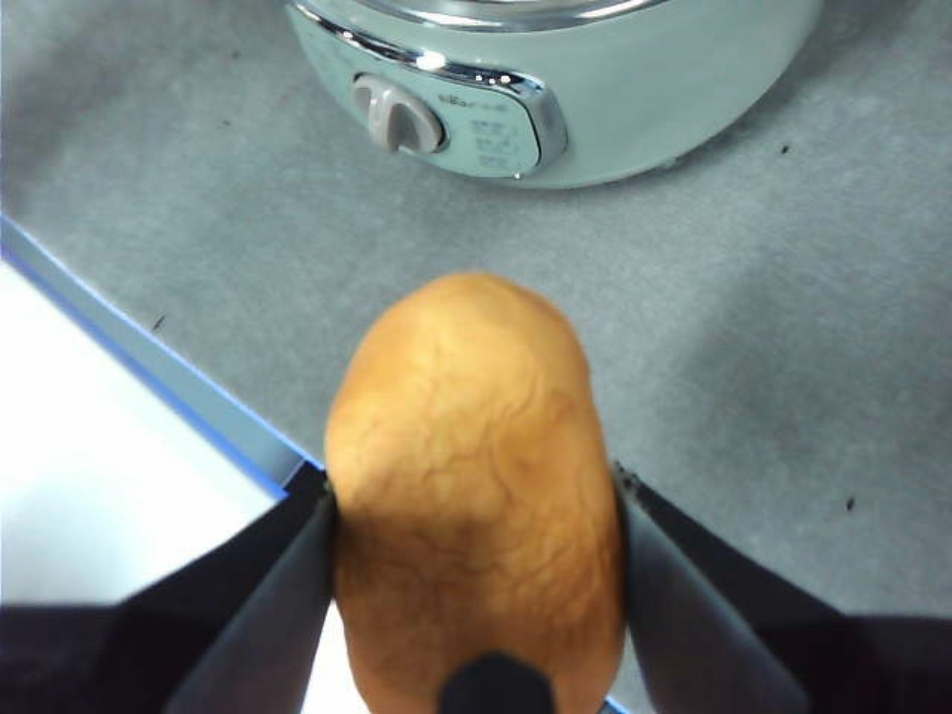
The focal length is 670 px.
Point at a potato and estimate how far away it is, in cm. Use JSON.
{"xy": [473, 507], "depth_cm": 10.3}
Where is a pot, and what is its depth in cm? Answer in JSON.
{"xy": [595, 89], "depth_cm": 24.3}
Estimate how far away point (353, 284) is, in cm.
35.2
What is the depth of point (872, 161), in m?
0.32
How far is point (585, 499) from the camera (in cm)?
10.9
